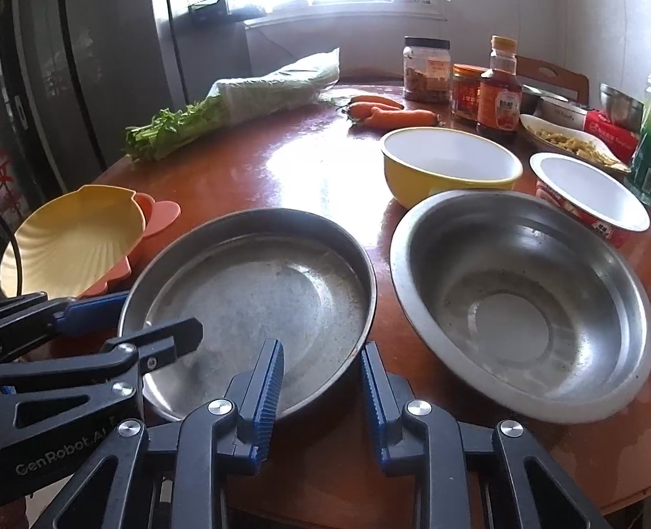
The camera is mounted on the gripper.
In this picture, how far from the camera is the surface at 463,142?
It's 242 mm away.
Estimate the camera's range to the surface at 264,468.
105 mm, roughly.
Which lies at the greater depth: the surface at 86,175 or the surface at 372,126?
It would be the surface at 86,175.
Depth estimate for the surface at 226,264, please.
I'd estimate 184 mm.
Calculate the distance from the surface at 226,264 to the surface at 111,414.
Looks like 127 mm.
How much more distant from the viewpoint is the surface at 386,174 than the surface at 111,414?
155 mm, approximately.
